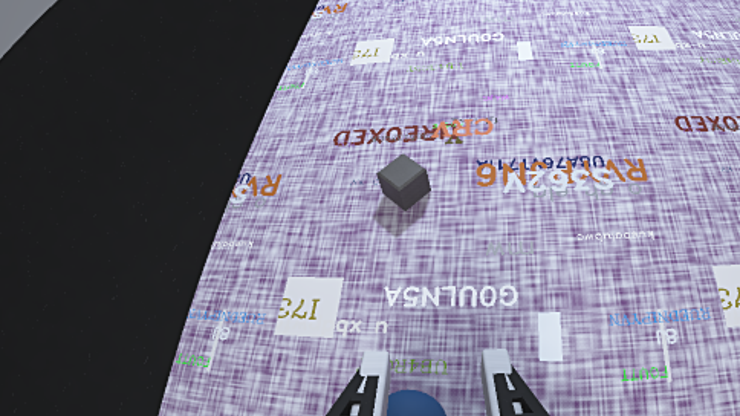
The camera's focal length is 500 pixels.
**Question:** What is the up/down distance the TCP must travel in the tool frame to align with the spot at pixel x=483, y=83?
A. down 0.06 meters
B. up 0.06 meters
**Answer:** B

**Question:** In gripper coordinates, how is the block @ x=404, y=181 offset from the fingertips? A rough figure will do.
**Answer:** left 0.02 meters / up 0.00 meters / forward 0.20 meters

**Question:** how much do we shift the wrist sideways to center the fingers on the spot at pixel x=609, y=196
A. right 0.12 meters
B. left 0.12 meters
**Answer:** A

**Question:** Is the spot at pixel x=483, y=83 on the gripper's right or left side?
A. left
B. right
**Answer:** B

**Question:** What depth would a depth sensor at the camera report for the spot at pixel x=483, y=83?
A. 0.09 meters
B. 0.04 meters
C. 0.20 meters
D. 0.42 meters
**Answer:** D

